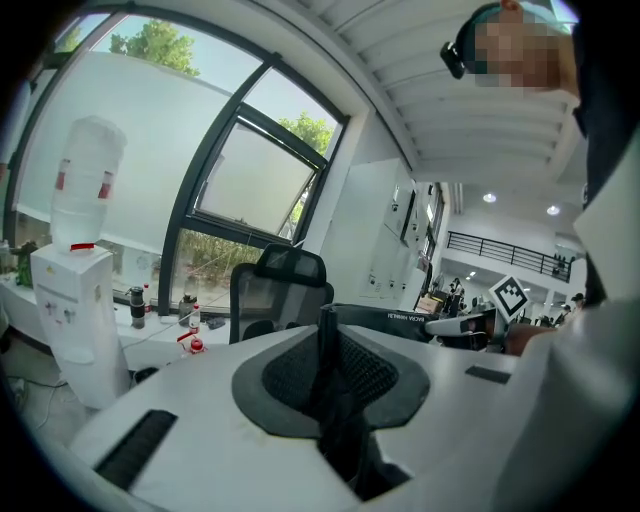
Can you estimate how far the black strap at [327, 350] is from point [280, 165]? 1367 millimeters
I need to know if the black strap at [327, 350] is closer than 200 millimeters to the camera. Yes
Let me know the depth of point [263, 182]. 1139 millimeters
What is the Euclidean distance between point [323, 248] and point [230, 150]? 1020 millimeters
